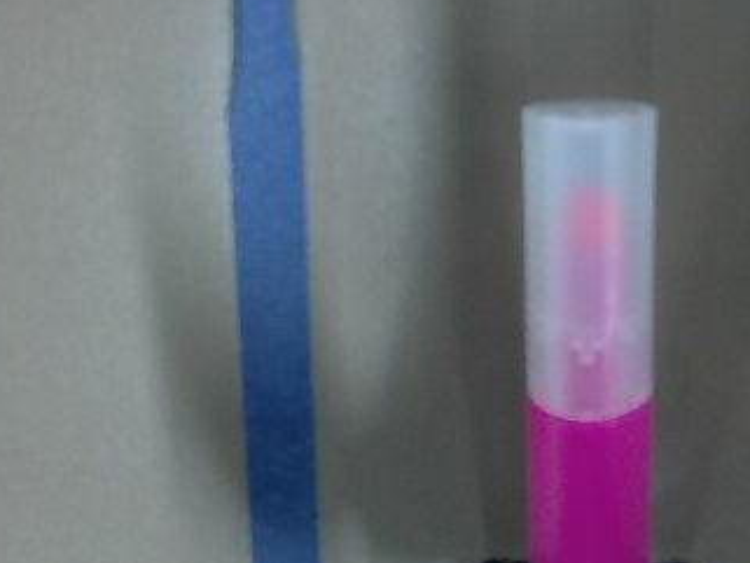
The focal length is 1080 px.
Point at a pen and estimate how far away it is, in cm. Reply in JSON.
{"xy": [589, 148], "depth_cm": 12.6}
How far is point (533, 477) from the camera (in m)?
0.136
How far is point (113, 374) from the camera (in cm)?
15.3
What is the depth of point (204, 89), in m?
0.142
